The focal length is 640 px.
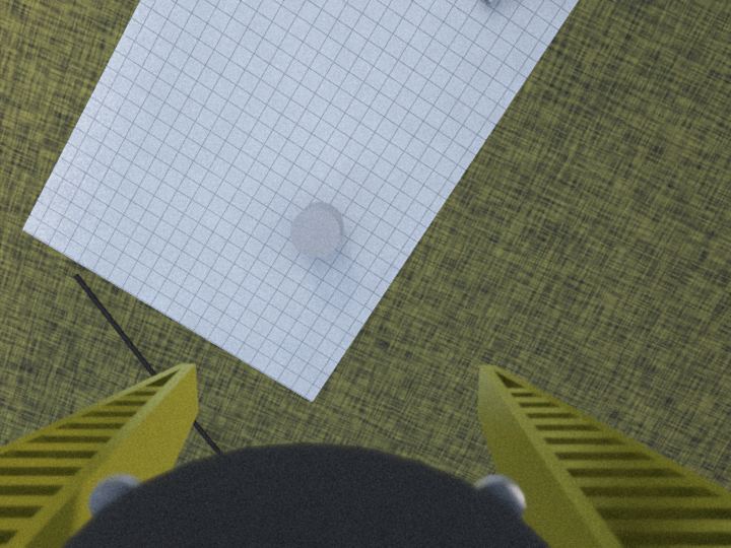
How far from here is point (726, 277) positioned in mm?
376

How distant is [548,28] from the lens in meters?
0.349

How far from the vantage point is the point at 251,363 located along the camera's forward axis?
39.5 centimetres

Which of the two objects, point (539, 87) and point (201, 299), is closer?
point (539, 87)

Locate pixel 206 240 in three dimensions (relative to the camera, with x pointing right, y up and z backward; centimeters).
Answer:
(-9.4, 2.0, -37.9)

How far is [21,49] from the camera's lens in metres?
0.358

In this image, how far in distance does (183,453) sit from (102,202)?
16.5cm

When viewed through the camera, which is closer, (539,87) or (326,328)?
(539,87)

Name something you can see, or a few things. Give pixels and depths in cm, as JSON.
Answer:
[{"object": "cylinder", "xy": [317, 229], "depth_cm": 34.4}]

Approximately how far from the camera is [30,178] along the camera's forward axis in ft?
1.226

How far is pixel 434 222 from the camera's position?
373mm

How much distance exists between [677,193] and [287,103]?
0.228 m

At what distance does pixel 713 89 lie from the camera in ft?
1.160

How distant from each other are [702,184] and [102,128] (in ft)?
1.130

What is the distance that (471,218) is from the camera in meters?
0.372

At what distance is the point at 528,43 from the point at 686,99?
9.4cm

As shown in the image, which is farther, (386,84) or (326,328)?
(326,328)

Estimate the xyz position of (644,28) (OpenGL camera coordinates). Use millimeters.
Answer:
(152, 133, -348)
